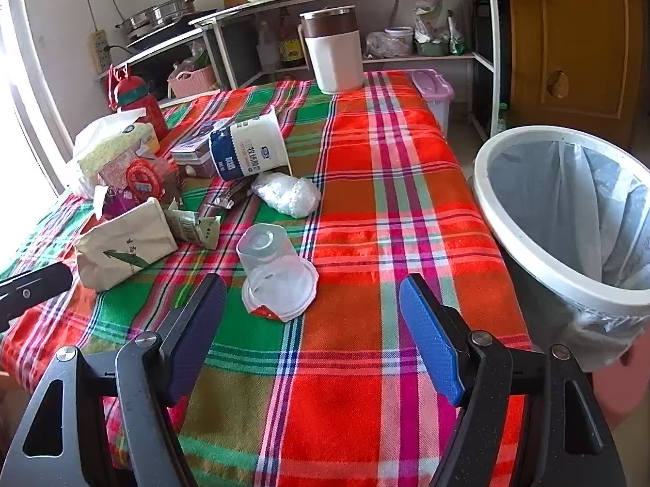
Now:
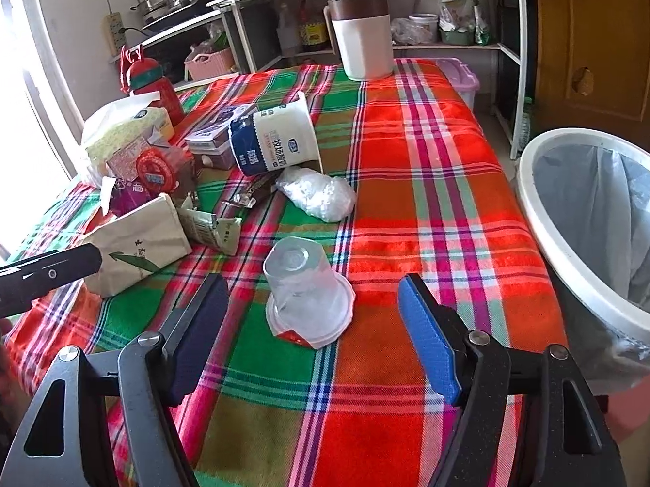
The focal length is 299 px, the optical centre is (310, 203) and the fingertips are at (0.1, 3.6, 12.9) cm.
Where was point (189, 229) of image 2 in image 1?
[175, 229]
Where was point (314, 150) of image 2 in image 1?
[284, 156]
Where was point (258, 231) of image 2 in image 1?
[236, 229]
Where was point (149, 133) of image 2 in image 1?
[137, 147]
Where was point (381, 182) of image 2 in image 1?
[345, 182]
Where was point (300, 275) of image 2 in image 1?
[269, 259]
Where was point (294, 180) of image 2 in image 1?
[267, 183]
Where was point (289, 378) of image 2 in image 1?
[261, 348]
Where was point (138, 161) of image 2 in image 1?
[127, 171]
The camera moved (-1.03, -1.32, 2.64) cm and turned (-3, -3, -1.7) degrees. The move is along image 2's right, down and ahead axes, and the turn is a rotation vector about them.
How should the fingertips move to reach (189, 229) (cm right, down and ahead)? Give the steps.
In image 1: (175, 229)
Lens distortion: small
Without the rotation = (175, 229) rotated by (3, 3, 1.7) degrees = (193, 209)
Disparity in y = 209 - 229 = -20 px
Pixels from centre = 209 - 203 = 6 px
Depth = (focal length · move down - pixels from centre · move ahead) / disparity = (299 · (-1.32) - 6 · 2.64) / (-20) = (-394.68 - 15.84) / (-20) = -410.52 / (-20) = 20.5 cm
Right of the camera ≈ -8.8 cm
Down from the camera ≈ 1.9 cm
From the fingertips = (right, down, depth) - fingertips = (-8.8, 1.9, 20.5) - (0.1, 3.6, 12.9) = (-8.9, -1.7, 7.6) cm
Between the fingers? no
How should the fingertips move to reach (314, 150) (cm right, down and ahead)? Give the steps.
In image 1: (284, 156)
Lens distortion: small
Without the rotation = (284, 156) rotated by (3, 3, 1.7) degrees = (301, 139)
Disparity in x = 301 - 314 = -13 px
Pixels from centre = 301 - 310 = -9 px
Depth = (focal length · move right - pixels from centre · move ahead) / disparity = (299 · (-1.03) - (-9) · 2.64) / (-13) = (-307.97 - (-23.76)) / (-13) = -284.21 / (-13) = 21.9 cm
Right of the camera = (x - centre x) · depth / focal length = (314 - 310) · 21.9 / 299 = 0.3 cm
Down from the camera = (y - centre y) · depth / focal length = (150 - 203) · 21.9 / 299 = -3.9 cm
From the fingertips = (right, down, depth) - fingertips = (0.3, -3.9, 21.9) - (0.1, 3.6, 12.9) = (0.2, -7.5, 9.0) cm
Between the fingers? no
